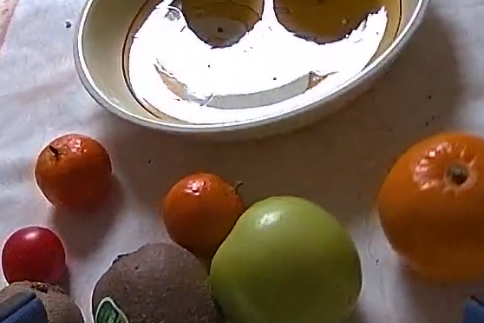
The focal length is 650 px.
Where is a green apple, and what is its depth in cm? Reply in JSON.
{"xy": [284, 276], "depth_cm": 23.0}
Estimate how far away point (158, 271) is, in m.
0.25
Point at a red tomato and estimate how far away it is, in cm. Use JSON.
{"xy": [34, 256], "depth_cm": 28.9}
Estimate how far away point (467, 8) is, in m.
0.34
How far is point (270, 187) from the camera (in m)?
0.30
